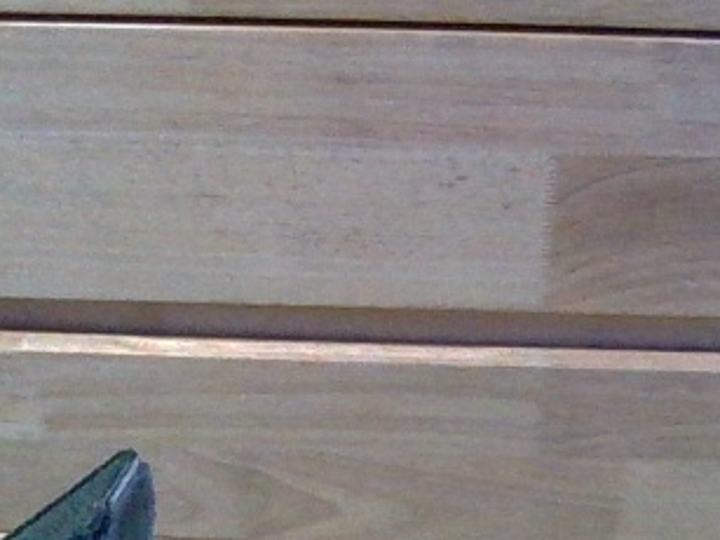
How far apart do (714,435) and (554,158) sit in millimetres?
180

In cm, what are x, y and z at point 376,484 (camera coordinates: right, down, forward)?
(0.9, 11.5, 50.1)

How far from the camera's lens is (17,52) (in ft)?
1.29

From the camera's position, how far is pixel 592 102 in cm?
37.8

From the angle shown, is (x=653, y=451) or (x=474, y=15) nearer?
(x=474, y=15)

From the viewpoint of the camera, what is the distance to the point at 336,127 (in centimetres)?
39.5

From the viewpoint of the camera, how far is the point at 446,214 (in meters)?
0.41

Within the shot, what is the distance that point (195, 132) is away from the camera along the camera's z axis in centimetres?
40.4

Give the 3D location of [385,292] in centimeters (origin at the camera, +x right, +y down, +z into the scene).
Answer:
(1.3, 1.1, 43.7)

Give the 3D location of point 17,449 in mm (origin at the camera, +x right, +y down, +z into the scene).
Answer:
(-182, 96, 512)

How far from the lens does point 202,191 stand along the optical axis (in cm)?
41.8

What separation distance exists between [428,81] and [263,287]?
127 millimetres

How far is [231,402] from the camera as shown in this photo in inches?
18.93

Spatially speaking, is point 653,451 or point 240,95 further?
point 653,451

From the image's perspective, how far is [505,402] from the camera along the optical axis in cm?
46.4

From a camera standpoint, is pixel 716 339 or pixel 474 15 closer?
pixel 474 15

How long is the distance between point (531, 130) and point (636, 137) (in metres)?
0.04

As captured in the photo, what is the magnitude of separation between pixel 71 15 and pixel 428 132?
0.15 meters

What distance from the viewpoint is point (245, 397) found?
478mm

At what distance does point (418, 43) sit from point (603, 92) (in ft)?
0.25

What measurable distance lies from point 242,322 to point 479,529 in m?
0.18
